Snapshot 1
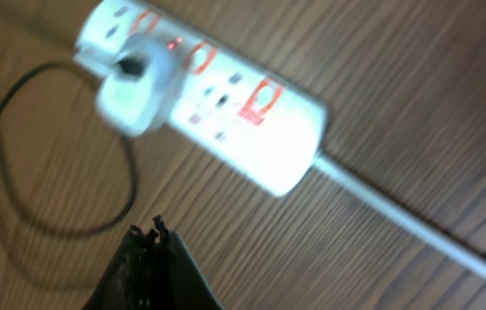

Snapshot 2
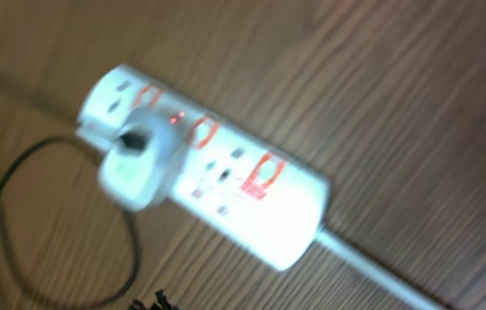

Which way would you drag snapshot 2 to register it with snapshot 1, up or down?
up
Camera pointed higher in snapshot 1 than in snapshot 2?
no
